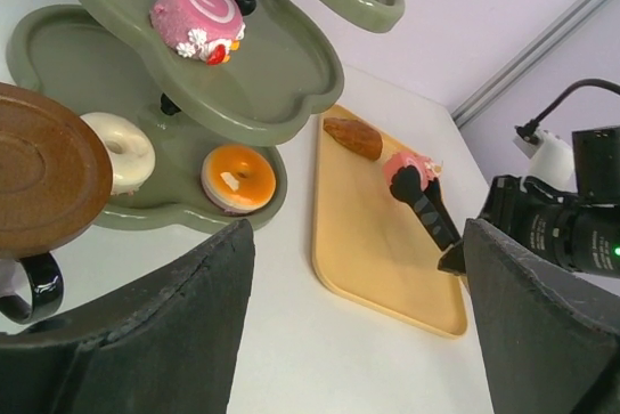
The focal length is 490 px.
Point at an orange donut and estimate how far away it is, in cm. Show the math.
Pixel: (238, 181)
Endpoints: (205, 157), (269, 200)
Size in the image = sqrt((269 - 205)**2 + (200 - 157)**2) = 77 px
True size ~ 7.0 cm
Depth = focal length * true size / size in the image = 490 * 7.0 / 77 = 44.5 cm
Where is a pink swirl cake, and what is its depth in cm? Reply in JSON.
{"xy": [195, 14], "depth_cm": 33.2}
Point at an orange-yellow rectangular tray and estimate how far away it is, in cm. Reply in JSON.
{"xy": [376, 251], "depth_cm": 57.3}
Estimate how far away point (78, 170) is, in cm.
28.0
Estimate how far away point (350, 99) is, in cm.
76.2
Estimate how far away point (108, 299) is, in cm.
8.8
